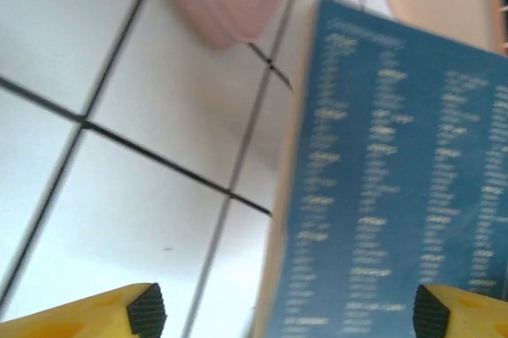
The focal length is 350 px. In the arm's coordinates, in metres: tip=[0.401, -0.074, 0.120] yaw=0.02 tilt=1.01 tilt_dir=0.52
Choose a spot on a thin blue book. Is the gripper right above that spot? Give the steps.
Thin blue book: pixel (410, 166)
Spot straight below the gripper: (88, 241)
Error right in the picture ~ 0.073 m
Error up in the picture ~ 0.035 m
Picture right, in the arm's axes = (cos(yaw), sin(yaw)) = (cos(0.02), sin(0.02)) = (1.000, 0.020)
Picture up, in the arm's axes = (-sin(yaw), cos(yaw)) = (-0.020, 1.000)
Move = error right * picture right + error up * picture up = 0.073 * (1.000, 0.020) + 0.035 * (-0.020, 1.000) = (0.072, 0.036) m
Target = tip + move = (0.401, -0.074) + (0.072, 0.036) = (0.473, -0.038) m
Distance to move = sqrt(0.072**2 + 0.036**2) = 0.080 m
Lined up (within 0.02 m)? 0.080 >= 0.02, so no
